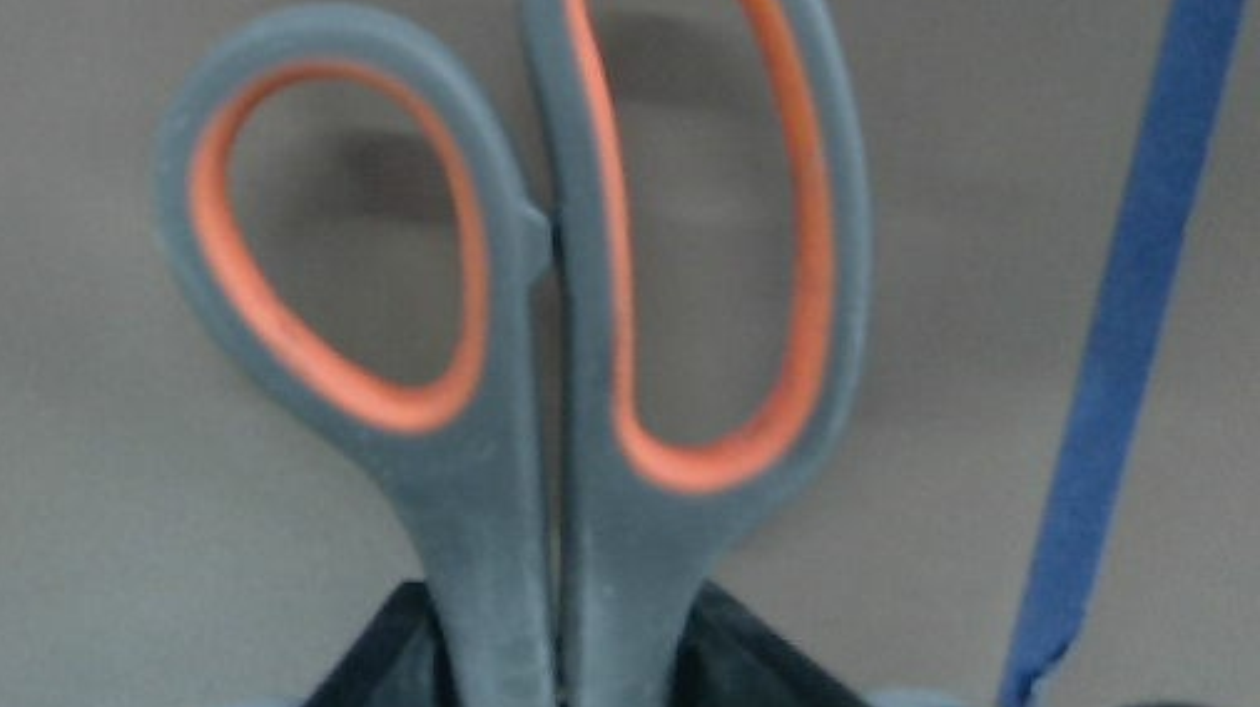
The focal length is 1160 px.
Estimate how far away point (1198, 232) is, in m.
0.157
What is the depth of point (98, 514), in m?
0.164
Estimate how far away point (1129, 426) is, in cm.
16.2
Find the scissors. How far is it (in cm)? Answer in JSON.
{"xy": [559, 658], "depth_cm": 15.3}
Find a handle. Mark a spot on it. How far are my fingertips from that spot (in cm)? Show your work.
Where the fingertips would meet: at (554, 637), depth: about 16.0 cm
Handle: at (653, 509), depth: about 15.0 cm
Forward = object depth - fingertip depth = 15.0 - 16.0 = -1.0 cm
Right of the fingertips: about 1.2 cm
Down from the fingertips: about -2.0 cm
Distance = sqrt(forward^2 + right^2 + down^2) = sqrt((-1.0)^2 + 1.2^2 + (-2.0)^2) = 2.5 cm
